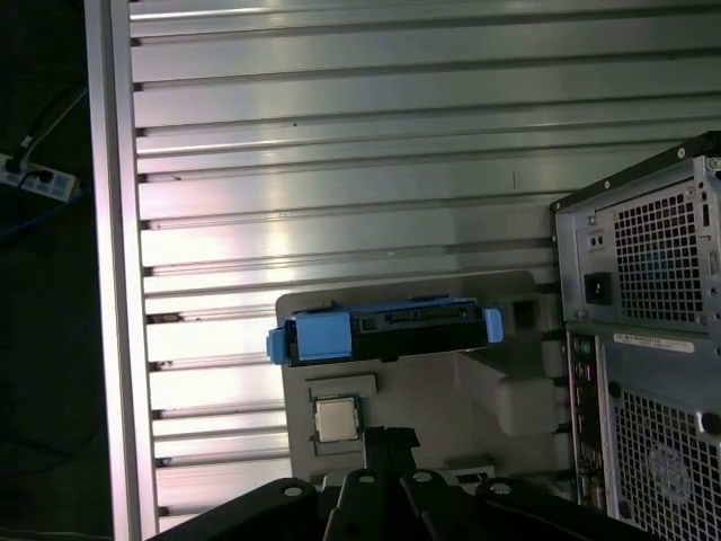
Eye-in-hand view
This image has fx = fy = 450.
Say the depth of the grey holder tray at 496,373. Approximately 259 mm.
Say the depth of the small square processor chip at 335,420. Approximately 353 mm.
Say the depth of the disk at 383,331. Approximately 223 mm.
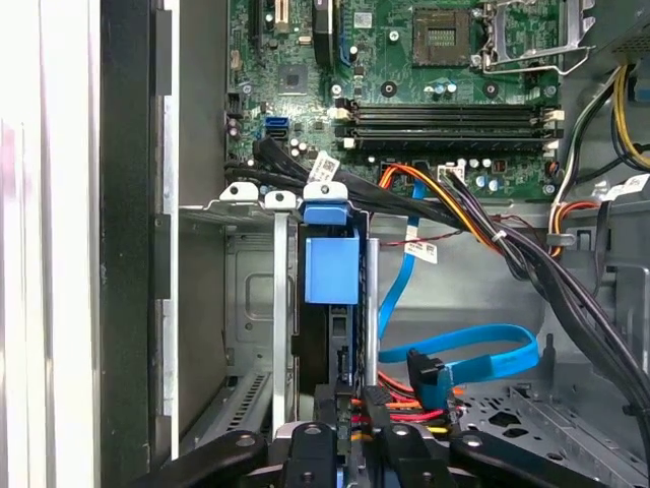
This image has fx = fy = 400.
Say the depth of the drive cage at 240,305. Approximately 316 mm.
Say the depth of the disk at 330,270. Approximately 159 mm.
Say the depth of pixel 621,146. Approximately 269 mm.
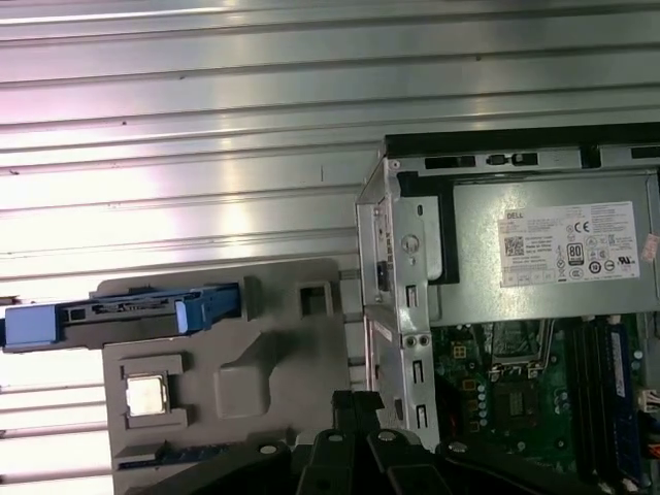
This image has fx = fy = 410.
Say the depth of the disk at 135,310. Approximately 220 mm.
Say the depth of pixel 93,309. Approximately 220 mm.
Say the depth of pixel 469,42. Approximately 393 mm.
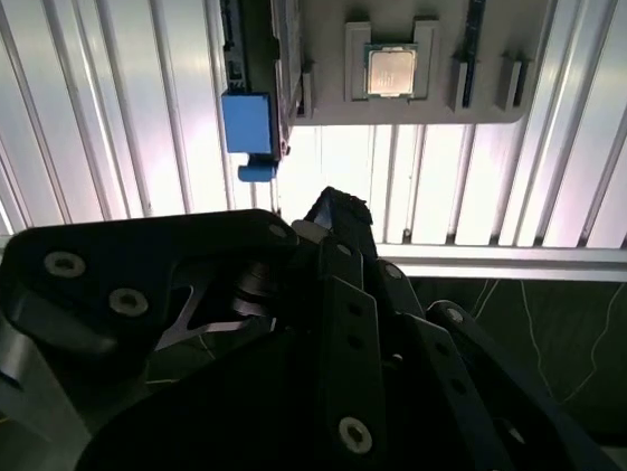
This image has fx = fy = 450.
Say the depth of the small square chip at 390,69. Approximately 316 mm.
Say the depth of pixel 345,373. Approximately 74 mm.
Say the depth of pixel 474,82. Approximately 306 mm.
